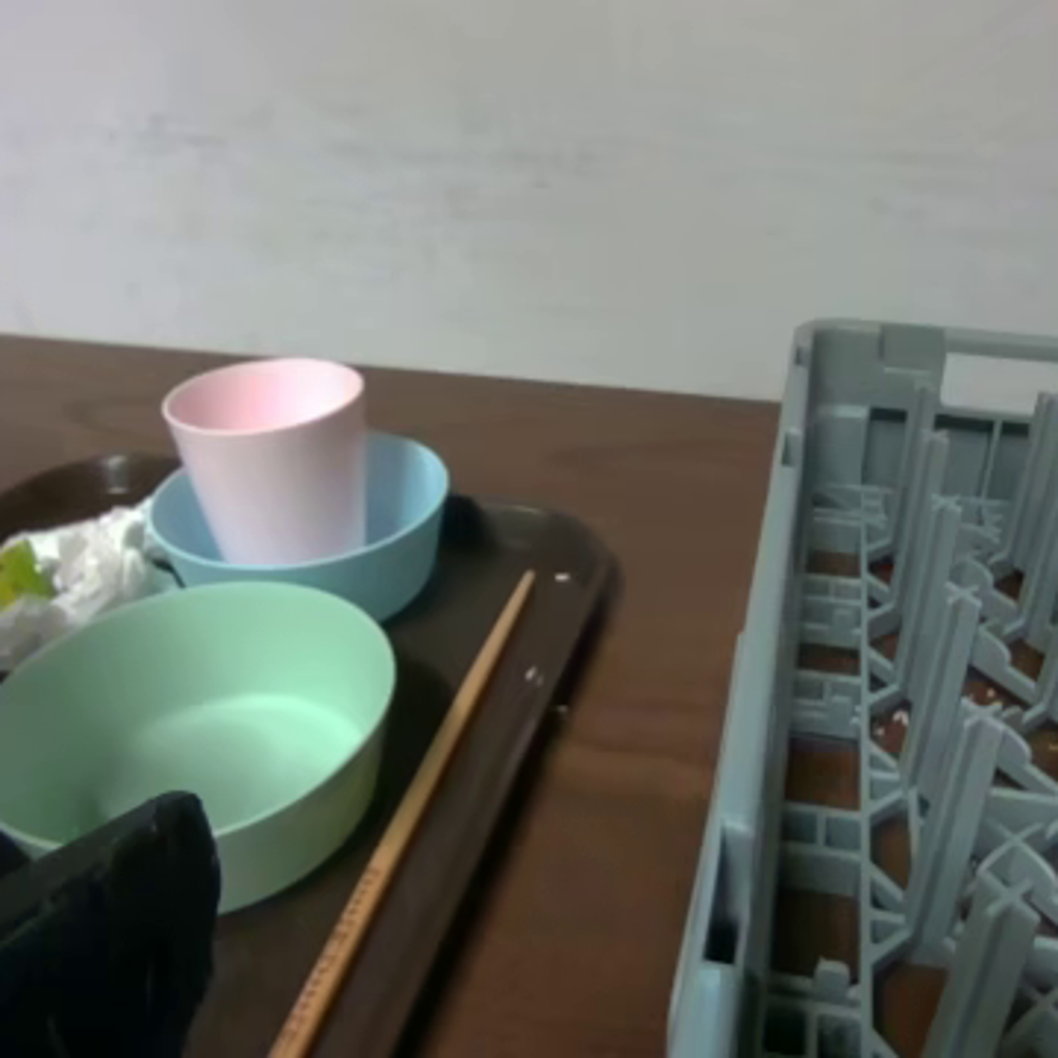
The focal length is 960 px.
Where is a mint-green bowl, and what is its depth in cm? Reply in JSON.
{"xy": [213, 695], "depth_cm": 33.7}
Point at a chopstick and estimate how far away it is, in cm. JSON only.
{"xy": [357, 915], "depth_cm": 26.9}
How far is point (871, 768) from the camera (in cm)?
31.9
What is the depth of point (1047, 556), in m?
0.407
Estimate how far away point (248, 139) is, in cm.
58.9
